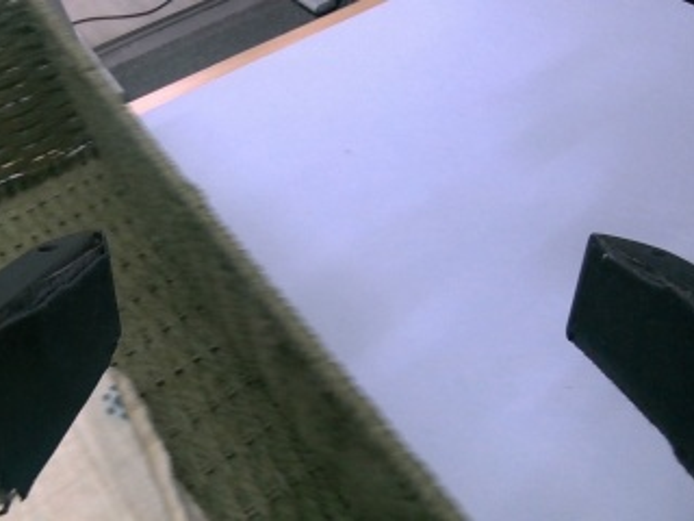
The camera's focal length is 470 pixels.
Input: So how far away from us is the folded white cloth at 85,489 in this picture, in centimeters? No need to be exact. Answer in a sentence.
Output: It's roughly 18 centimetres from the lens.
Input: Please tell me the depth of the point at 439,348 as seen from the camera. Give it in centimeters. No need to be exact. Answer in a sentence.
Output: I'd estimate 25 centimetres.
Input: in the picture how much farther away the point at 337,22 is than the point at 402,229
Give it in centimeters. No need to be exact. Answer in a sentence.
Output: I'd say 12 centimetres.
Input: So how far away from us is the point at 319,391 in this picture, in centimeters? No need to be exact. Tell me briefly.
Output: Around 13 centimetres.
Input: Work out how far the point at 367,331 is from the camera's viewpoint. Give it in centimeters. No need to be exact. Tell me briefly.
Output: Maybe 25 centimetres.
